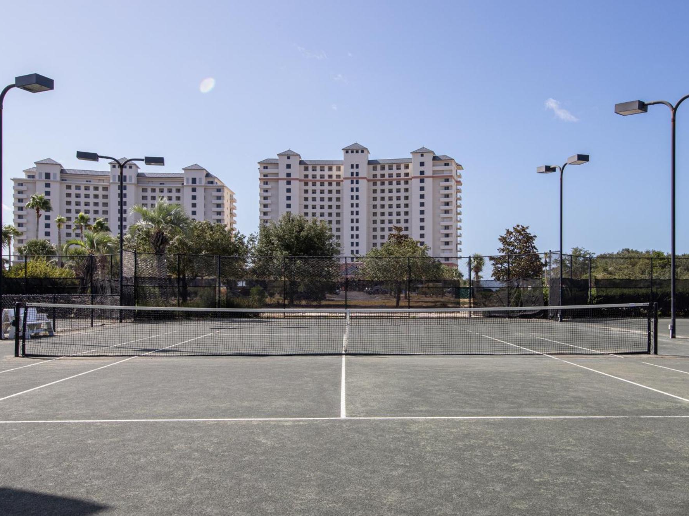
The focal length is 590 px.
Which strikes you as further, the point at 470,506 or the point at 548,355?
the point at 548,355

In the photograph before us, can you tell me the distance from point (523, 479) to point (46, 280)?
96.0ft

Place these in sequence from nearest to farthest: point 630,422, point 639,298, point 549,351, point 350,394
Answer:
1. point 630,422
2. point 350,394
3. point 549,351
4. point 639,298

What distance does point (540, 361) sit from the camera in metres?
12.8

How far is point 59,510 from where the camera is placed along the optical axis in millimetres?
4160

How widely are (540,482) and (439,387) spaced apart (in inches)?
171

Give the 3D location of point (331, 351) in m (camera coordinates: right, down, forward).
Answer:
(-0.32, 2.30, 14.37)

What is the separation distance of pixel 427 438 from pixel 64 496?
11.4ft

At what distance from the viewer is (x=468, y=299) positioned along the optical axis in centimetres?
3057

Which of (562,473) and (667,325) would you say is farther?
(667,325)

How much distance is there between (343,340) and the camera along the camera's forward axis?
1739 centimetres

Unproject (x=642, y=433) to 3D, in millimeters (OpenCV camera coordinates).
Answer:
(3232, 1912, 6411)

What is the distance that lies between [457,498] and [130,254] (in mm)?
24737

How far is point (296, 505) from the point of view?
430cm

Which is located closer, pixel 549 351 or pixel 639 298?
pixel 549 351

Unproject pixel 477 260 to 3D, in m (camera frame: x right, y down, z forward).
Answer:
(7.29, 0.13, 32.15)

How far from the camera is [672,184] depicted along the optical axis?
58.7ft

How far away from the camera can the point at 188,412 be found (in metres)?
7.34

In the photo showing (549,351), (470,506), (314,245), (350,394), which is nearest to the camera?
(470,506)

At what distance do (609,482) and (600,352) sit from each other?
1051cm

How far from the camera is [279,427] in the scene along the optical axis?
21.7ft

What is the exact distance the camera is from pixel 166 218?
104ft

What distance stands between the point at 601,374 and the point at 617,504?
22.4 ft
